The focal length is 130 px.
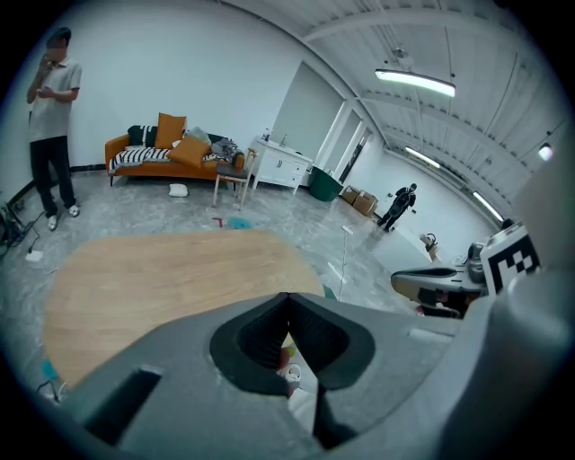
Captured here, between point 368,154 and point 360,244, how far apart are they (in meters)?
3.860

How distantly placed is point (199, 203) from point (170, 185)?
0.462 m

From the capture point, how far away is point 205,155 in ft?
4.782

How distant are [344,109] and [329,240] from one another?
324.0 cm

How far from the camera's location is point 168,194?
1220 millimetres

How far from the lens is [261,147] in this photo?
1936 millimetres

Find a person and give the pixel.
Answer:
(49,135)

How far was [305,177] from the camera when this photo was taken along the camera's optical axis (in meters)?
3.294

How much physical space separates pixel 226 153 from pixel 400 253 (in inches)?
114.59

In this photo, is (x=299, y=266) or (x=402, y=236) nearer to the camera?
(x=299, y=266)

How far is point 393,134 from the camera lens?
3.068m

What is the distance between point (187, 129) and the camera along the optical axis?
1426 mm

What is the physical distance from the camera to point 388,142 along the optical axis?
3.989 meters

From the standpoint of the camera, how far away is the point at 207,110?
4.638 feet

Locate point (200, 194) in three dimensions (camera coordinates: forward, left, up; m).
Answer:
(1.475, 1.056, 0.378)

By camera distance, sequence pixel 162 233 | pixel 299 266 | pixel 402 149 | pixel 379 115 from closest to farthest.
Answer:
1. pixel 299 266
2. pixel 162 233
3. pixel 379 115
4. pixel 402 149

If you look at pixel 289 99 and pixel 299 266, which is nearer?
pixel 299 266

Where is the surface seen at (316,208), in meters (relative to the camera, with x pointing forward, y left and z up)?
(2.626, -0.574, 0.327)
